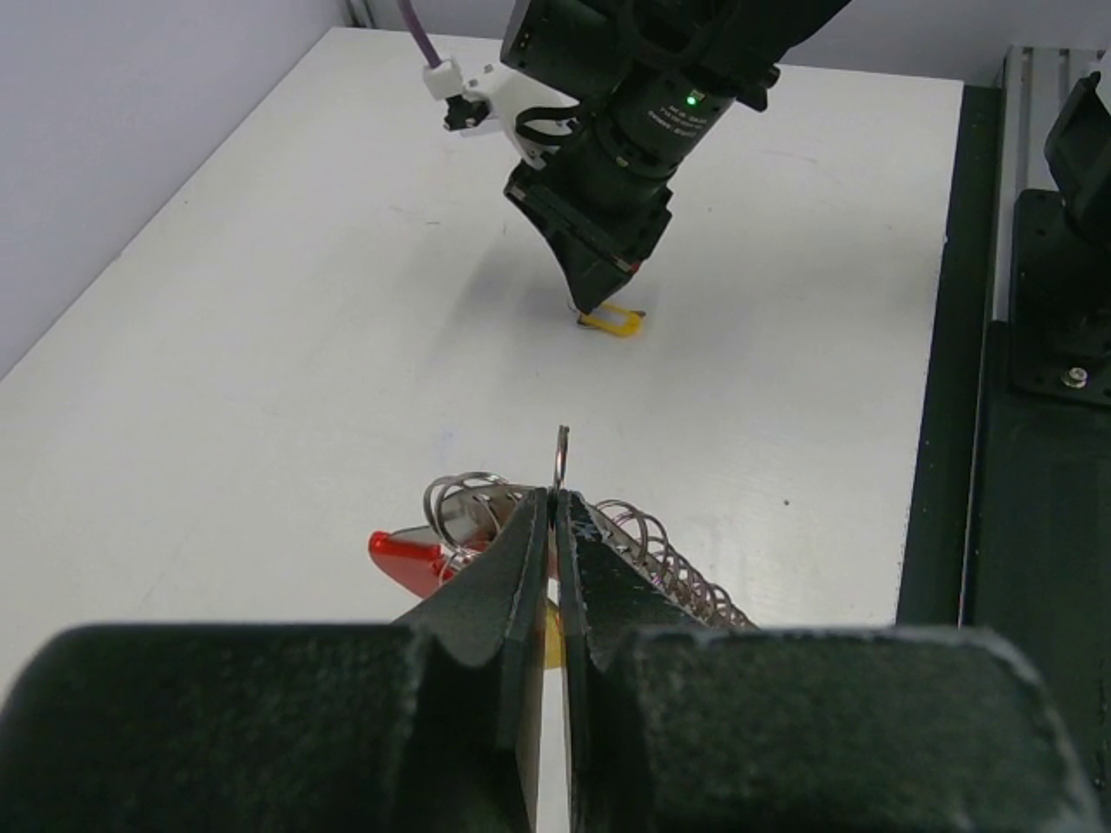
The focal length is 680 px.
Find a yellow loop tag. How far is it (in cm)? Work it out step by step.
Pixel: (622, 321)
Edge pixels: (592, 314), (641, 327)
Apparent span = sqrt((641 - 592)**2 + (327 - 314)**2) = 51 px
Physical span ~ 3.9 cm
Depth = focal length * physical span / apparent span = 680 * 3.9 / 51 = 52.0 cm
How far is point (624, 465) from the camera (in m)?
0.453
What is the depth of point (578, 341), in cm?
51.4
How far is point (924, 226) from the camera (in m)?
0.535
